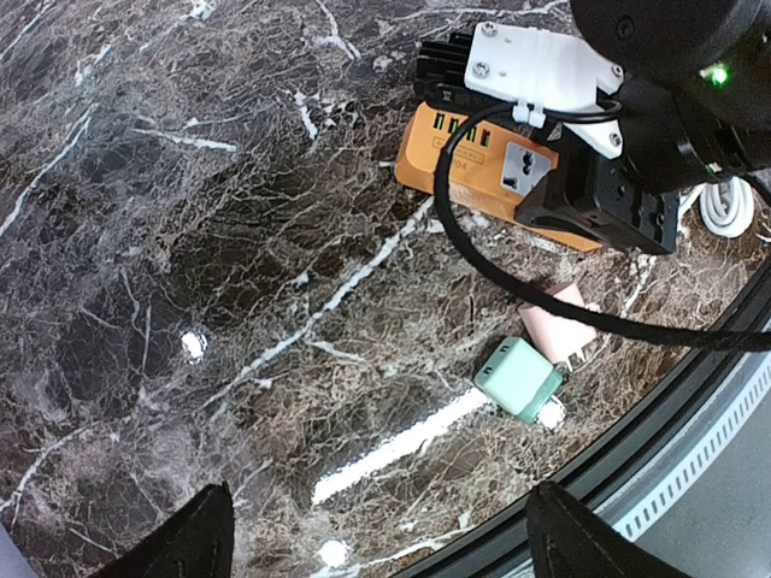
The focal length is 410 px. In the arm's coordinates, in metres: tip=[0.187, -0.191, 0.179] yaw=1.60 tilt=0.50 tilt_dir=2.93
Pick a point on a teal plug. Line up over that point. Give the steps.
Teal plug: at (515, 378)
Spot straight below the gripper: (349, 391)
Error right in the picture ≈ 0.102 m
Error up in the picture ≈ 0.007 m
Picture right, in the arm's axes = (cos(yaw), sin(yaw)) = (cos(1.60), sin(1.60)) = (-0.029, 1.000)
Picture up, in the arm's axes = (-sin(yaw), cos(yaw)) = (-1.000, -0.029)
Move = error right × picture right + error up × picture up = 0.102 × (-0.029, 1.000) + 0.007 × (-1.000, -0.029) = (-0.010, 0.102) m
Goal = tip + move = (0.187, -0.191) + (-0.010, 0.102) = (0.177, -0.089) m
Distance to move = √((-0.010)² + 0.102²) = 0.102 m
Lined up to begin with (within 0.02 m)? 0.102 ≥ 0.02, so no
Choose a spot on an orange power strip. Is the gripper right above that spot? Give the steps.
Orange power strip: at (480, 157)
Spot straight below the gripper: (349, 391)
Error right in the picture ≈ 0.080 m
Error up in the picture ≈ 0.145 m
Picture right, in the arm's axes = (cos(yaw), sin(yaw)) = (cos(1.60), sin(1.60)) = (-0.029, 1.000)
Picture up, in the arm's axes = (-sin(yaw), cos(yaw)) = (-1.000, -0.029)
Move = error right × picture right + error up × picture up = 0.080 × (-0.029, 1.000) + 0.145 × (-1.000, -0.029) = (-0.147, 0.076) m
Goal = tip + move = (0.187, -0.191) + (-0.147, 0.076) = (0.040, -0.115) m
Distance to move = √((-0.147)² + 0.076²) = 0.165 m
Lined up (within 0.02 m)? 0.165 ≥ 0.02, so no
